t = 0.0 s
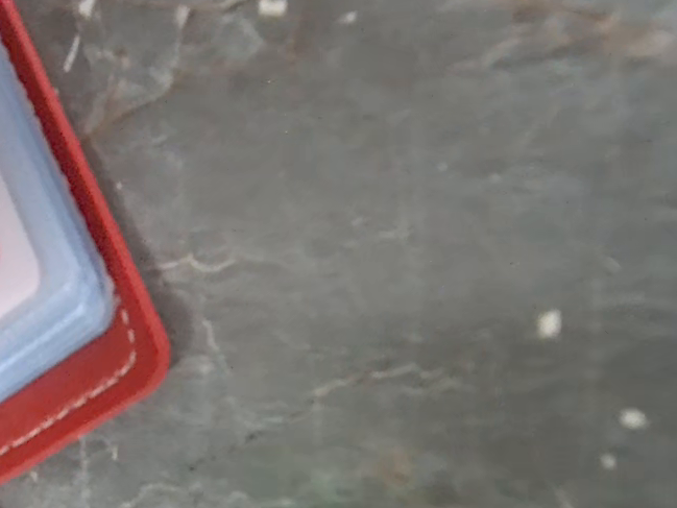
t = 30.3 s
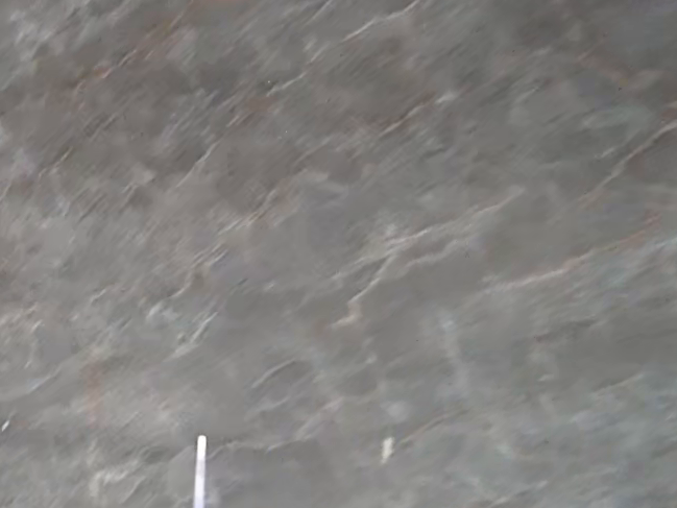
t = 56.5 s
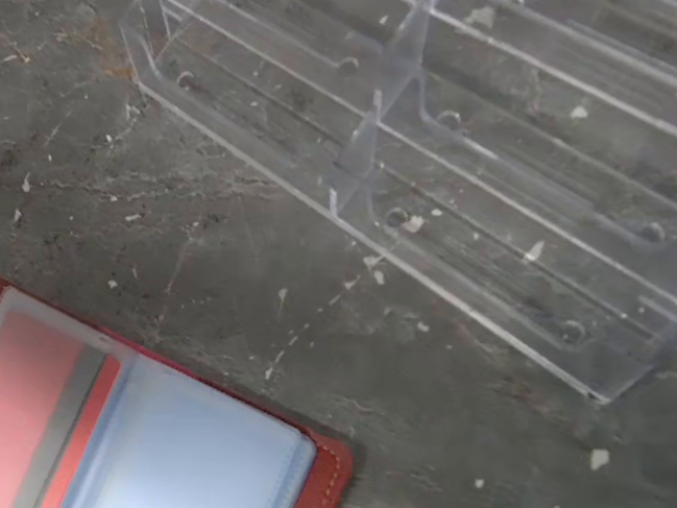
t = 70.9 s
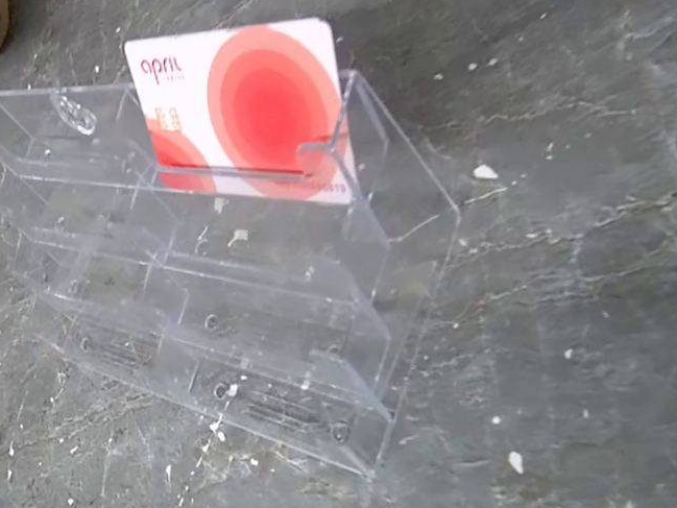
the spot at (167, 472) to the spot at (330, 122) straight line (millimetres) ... 176
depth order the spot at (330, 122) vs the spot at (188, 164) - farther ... spot at (188, 164)
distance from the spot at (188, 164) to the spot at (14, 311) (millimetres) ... 209
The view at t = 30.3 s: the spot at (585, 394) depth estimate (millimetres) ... 211
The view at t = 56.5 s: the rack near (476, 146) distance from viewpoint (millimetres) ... 261
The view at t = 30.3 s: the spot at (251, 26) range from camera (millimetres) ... 210
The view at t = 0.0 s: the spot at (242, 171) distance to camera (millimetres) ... 92
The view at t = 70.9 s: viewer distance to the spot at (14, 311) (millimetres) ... 408
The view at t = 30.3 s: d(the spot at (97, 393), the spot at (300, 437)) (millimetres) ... 61
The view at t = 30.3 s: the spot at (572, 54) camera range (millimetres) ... 218
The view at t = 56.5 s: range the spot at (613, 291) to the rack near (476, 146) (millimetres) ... 60
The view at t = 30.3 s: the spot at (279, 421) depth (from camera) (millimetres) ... 202
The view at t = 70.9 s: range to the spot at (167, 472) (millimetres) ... 316
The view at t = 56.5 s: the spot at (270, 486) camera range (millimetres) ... 222
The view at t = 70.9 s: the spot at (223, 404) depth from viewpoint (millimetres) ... 315
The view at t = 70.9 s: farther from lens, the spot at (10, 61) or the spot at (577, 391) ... spot at (10, 61)
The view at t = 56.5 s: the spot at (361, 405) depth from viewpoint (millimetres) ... 238
